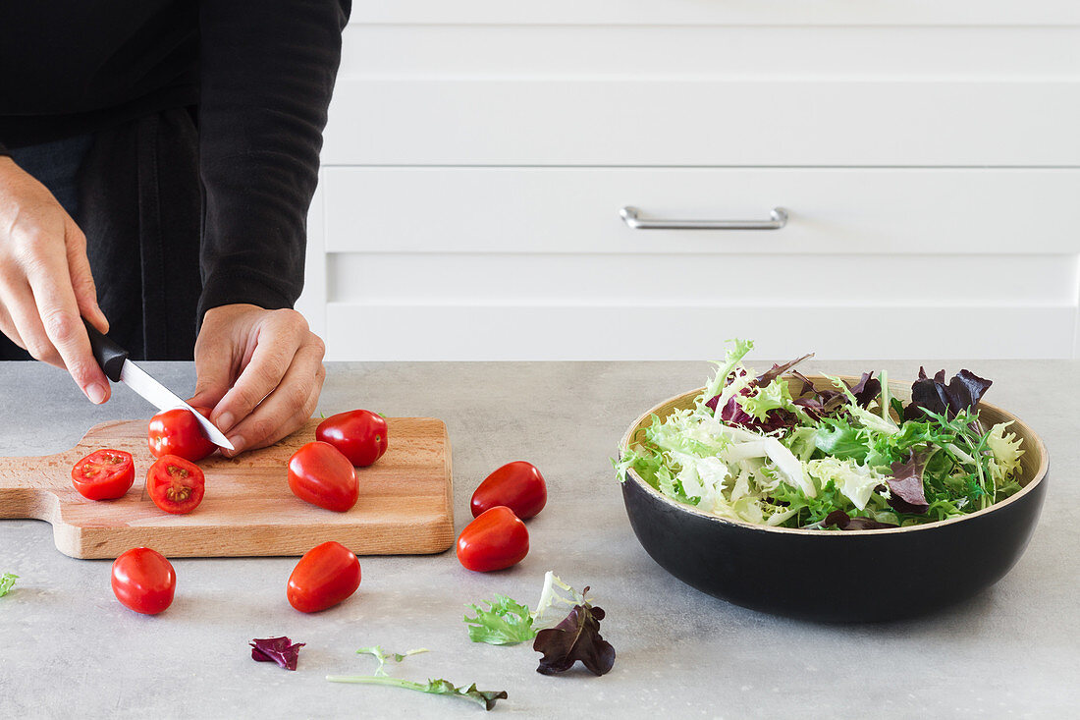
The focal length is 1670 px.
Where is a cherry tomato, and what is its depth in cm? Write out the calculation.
Position in the image: (323, 578)
Opposite edges: (291, 604), (352, 554)
Size in the image = sqrt((352 - 291)**2 + (604 - 554)**2) = 79 px
Physical size ~ 5.2 cm
Depth = focal length * physical size / size in the image = 1670 * 5.2 / 79 = 109.9 cm
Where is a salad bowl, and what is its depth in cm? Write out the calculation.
Position in the image: (837, 554)
Opposite edges: (639, 540), (1025, 544)
Size in the image = sqrt((1025 - 639)**2 + (544 - 540)**2) = 386 px
Physical size ~ 23.8 cm
Depth = focal length * physical size / size in the image = 1670 * 23.8 / 386 = 103.0 cm
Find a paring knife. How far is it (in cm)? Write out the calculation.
Position in the image: (143, 382)
Opposite edges: (82, 321), (234, 449)
Size in the image = sqrt((234 - 82)**2 + (449 - 321)**2) = 199 px
Physical size ~ 15.8 cm
Depth = focal length * physical size / size in the image = 1670 * 15.8 / 199 = 132.6 cm
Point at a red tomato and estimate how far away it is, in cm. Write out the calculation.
Position in the image: (512, 490)
Opposite edges: (473, 496), (547, 485)
Size in the image = sqrt((547 - 473)**2 + (496 - 485)**2) = 75 px
Physical size ~ 5.4 cm
Depth = focal length * physical size / size in the image = 1670 * 5.4 / 75 = 120.2 cm
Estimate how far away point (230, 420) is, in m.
1.320
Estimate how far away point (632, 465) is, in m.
1.109
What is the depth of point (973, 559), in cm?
103.2
